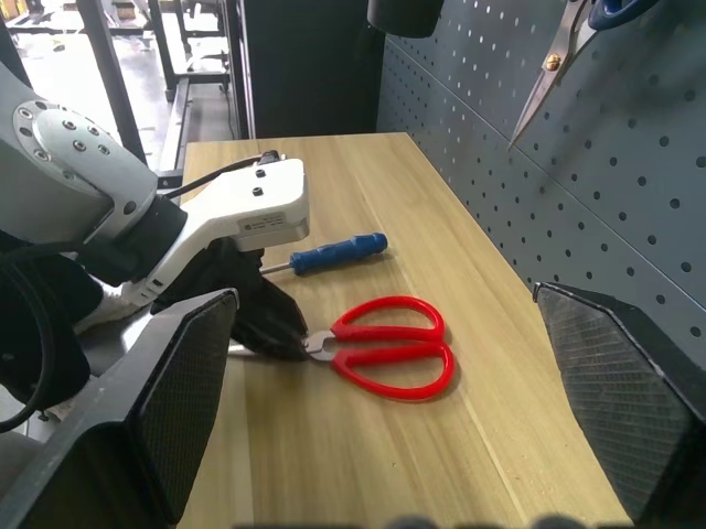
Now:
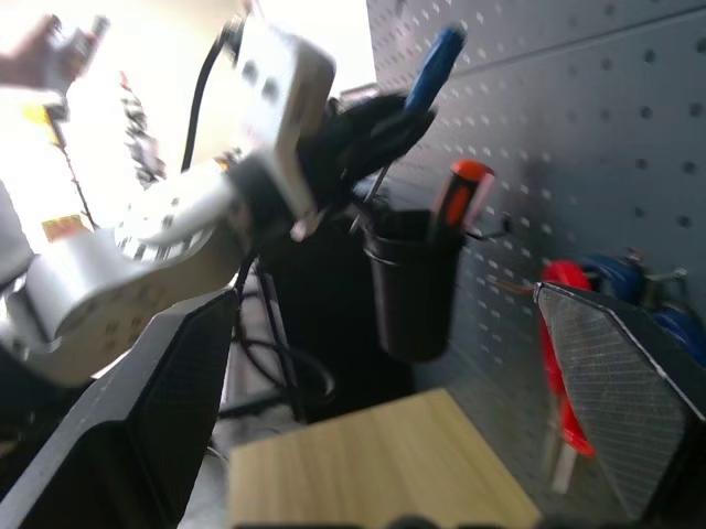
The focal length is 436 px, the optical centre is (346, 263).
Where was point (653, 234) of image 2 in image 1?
out of view
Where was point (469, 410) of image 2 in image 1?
[427, 143]
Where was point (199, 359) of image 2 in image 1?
on the gripper
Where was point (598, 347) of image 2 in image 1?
on the gripper
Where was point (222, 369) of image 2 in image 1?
on the gripper
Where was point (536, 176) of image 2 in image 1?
out of view
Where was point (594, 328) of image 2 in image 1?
on the gripper
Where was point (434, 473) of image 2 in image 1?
[383, 180]
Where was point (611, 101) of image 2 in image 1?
out of view
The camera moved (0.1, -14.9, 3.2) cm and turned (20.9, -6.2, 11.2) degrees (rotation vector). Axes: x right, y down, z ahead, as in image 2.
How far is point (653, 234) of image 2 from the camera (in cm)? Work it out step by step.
Match in image 1: out of view, so can't triangulate
Estimated depth ≈ 21.3 cm
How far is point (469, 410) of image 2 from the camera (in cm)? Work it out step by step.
Match in image 1: (427, 143)
Lens distortion: small
With the camera's turn undone = (427, 143) rotated by (-20.9, 6.2, -11.2) degrees = (464, 286)
Parallax in y = 286 - 410 = -124 px
Pixels from centre = 286 - 263 = 23 px
Depth = (focal length * move down - pixels from centre * move ahead) / parallax = (436 * (-14.9) - 23 * 3.2) / (-124) = (-6496.4 - 73.6) / (-124) = -6570 / (-124) = 53.0 cm
